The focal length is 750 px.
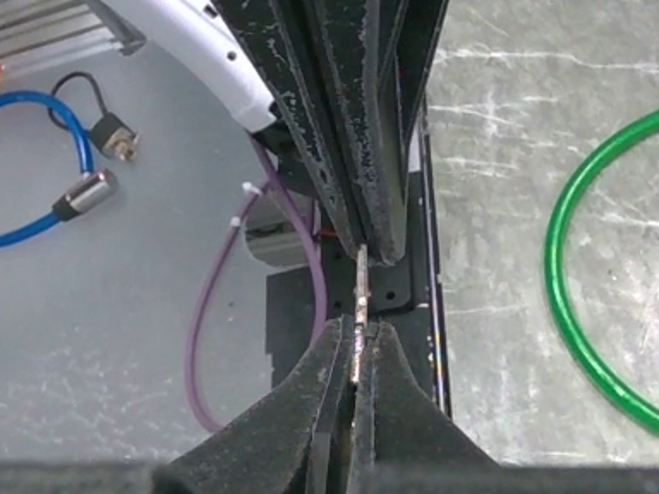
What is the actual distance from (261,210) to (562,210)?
0.790 feet

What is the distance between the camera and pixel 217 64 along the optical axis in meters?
0.44

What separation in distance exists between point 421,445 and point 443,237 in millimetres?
469

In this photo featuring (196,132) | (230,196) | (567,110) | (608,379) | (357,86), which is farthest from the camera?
(196,132)

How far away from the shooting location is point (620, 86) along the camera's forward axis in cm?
55.0

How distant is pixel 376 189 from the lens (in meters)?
0.16

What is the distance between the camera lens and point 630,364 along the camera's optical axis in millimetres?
453

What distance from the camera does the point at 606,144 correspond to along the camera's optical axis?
52.1cm

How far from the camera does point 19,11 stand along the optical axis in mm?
915

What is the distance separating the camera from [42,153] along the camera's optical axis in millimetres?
759

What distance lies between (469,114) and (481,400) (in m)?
0.24

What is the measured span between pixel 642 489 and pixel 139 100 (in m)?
0.76

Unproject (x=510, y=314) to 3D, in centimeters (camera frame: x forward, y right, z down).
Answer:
(50.0, 12.4, 4.6)

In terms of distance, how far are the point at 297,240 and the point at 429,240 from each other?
0.344 feet

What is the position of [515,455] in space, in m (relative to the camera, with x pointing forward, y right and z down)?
(0.455, 0.116, 0.130)

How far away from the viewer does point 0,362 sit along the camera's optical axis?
2.139ft

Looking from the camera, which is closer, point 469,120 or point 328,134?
point 328,134

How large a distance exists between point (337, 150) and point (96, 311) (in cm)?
52.3

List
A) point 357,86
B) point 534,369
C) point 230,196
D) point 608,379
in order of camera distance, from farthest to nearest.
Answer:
point 230,196 → point 534,369 → point 608,379 → point 357,86

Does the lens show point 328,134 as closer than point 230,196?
Yes

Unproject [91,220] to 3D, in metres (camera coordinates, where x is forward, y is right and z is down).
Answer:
(0.690, -0.213, -0.024)

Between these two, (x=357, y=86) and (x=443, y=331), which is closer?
(x=357, y=86)

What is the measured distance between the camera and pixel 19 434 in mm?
608
